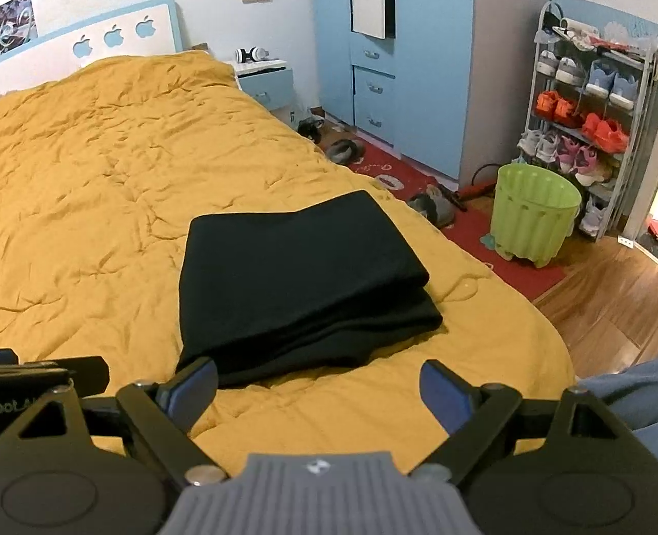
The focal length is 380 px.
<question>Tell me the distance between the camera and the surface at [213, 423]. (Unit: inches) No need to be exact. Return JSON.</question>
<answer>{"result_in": 9}</answer>
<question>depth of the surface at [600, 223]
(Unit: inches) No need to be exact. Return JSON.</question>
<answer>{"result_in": 51}</answer>
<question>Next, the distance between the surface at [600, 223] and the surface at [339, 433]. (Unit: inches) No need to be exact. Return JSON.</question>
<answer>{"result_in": 62}</answer>
